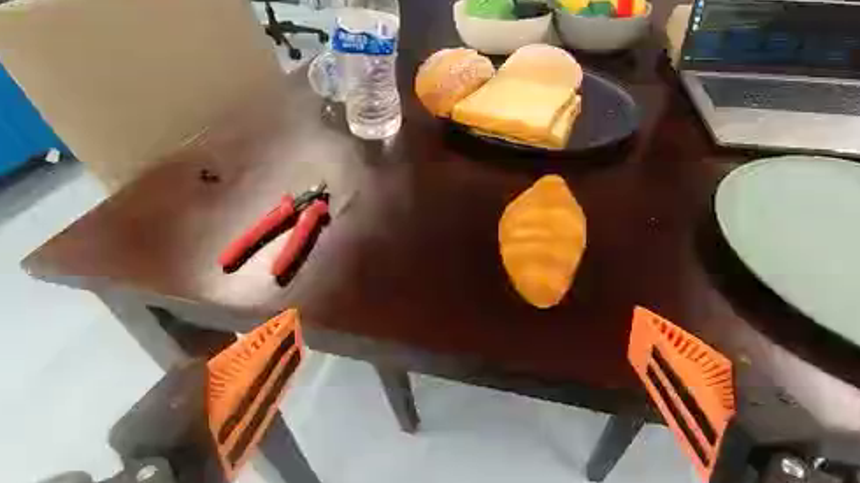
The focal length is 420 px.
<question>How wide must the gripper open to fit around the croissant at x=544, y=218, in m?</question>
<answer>0.07m</answer>
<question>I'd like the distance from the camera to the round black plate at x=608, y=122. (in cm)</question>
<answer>50cm</answer>
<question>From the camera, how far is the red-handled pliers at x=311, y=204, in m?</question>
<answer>0.38m</answer>
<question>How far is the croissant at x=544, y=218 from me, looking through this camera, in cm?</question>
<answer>30cm</answer>
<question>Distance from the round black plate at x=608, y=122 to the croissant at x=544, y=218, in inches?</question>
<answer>10in</answer>
